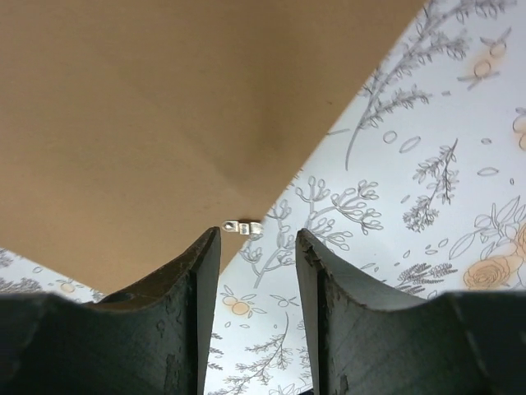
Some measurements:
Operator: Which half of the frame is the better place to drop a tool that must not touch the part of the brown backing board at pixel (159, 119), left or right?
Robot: right
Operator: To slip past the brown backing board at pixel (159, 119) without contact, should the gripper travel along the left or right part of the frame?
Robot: right
